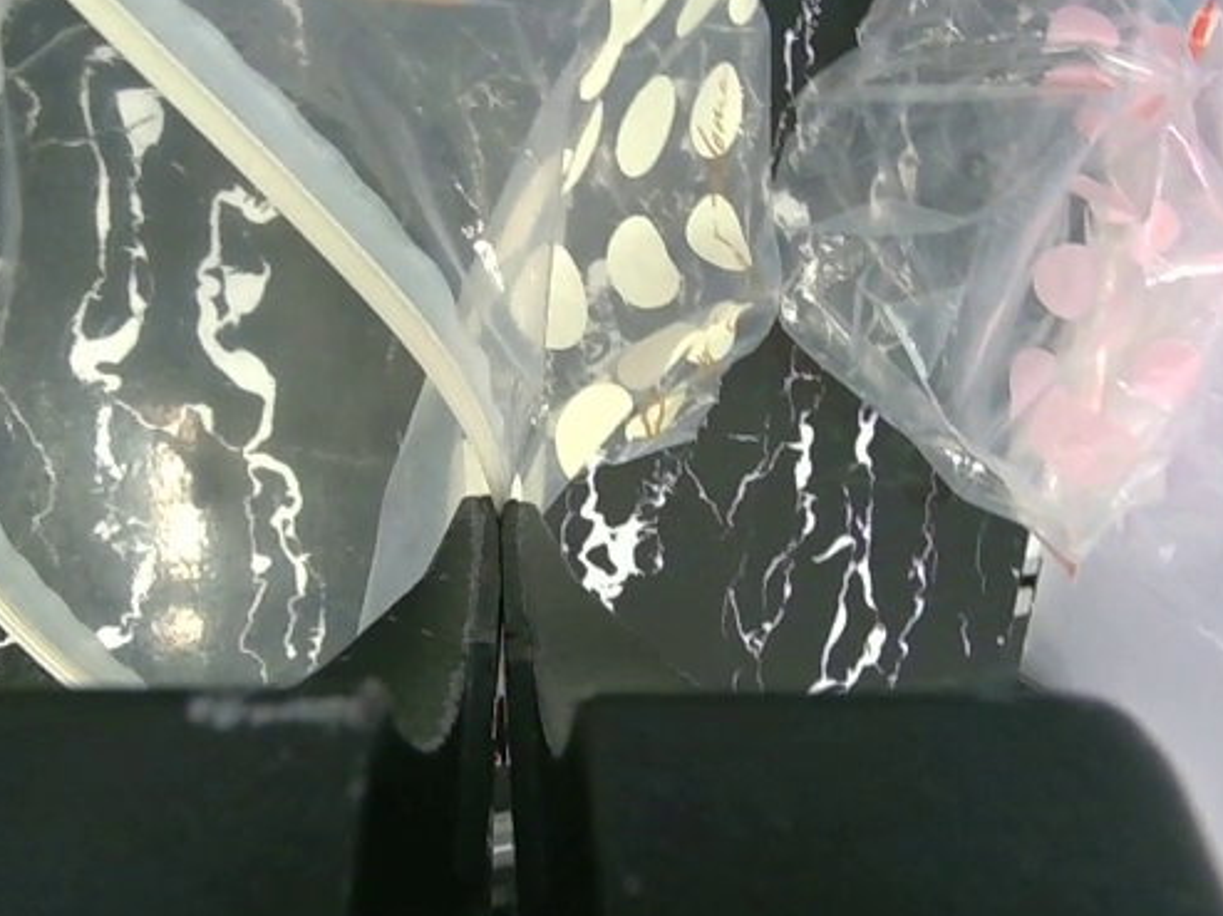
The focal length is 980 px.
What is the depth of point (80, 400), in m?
0.314
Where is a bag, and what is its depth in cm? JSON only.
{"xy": [1023, 254], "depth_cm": 32.3}
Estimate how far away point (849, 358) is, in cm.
34.0
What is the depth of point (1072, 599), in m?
0.537
